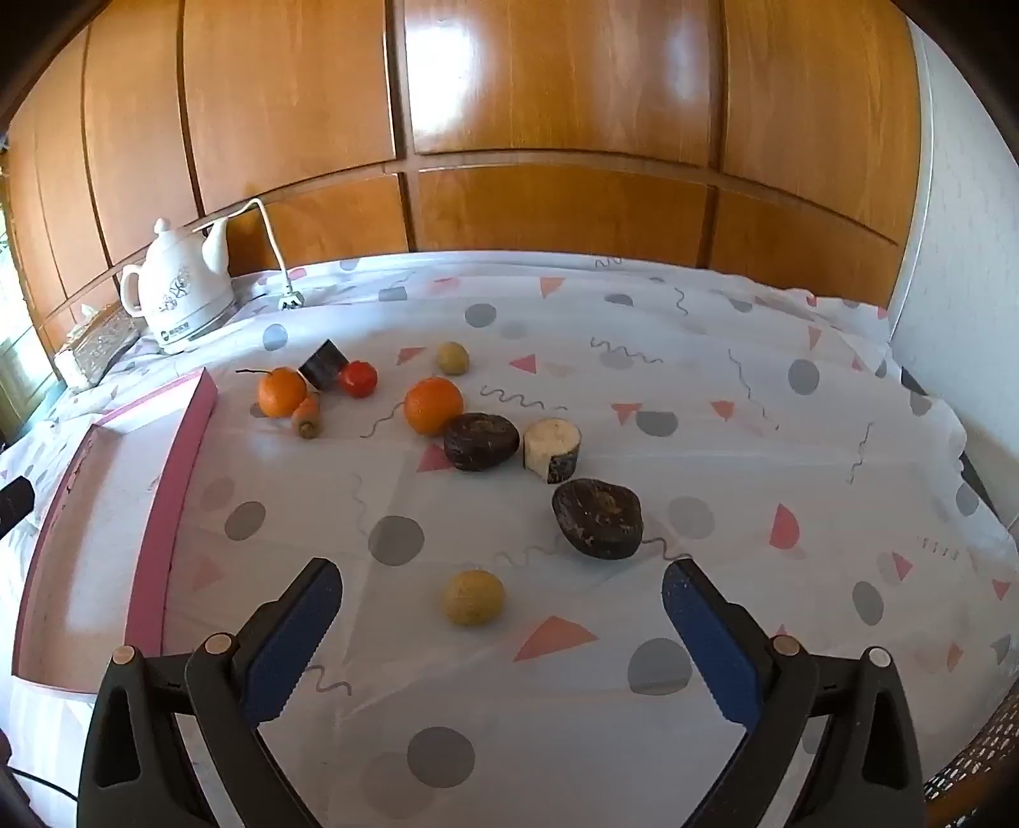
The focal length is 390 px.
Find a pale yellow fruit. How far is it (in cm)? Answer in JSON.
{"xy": [474, 598], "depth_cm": 15.6}
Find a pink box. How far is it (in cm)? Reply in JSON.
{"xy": [184, 446], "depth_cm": 22.8}
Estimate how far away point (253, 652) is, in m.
0.061
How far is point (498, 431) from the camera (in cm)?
23.0
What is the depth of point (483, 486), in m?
0.226
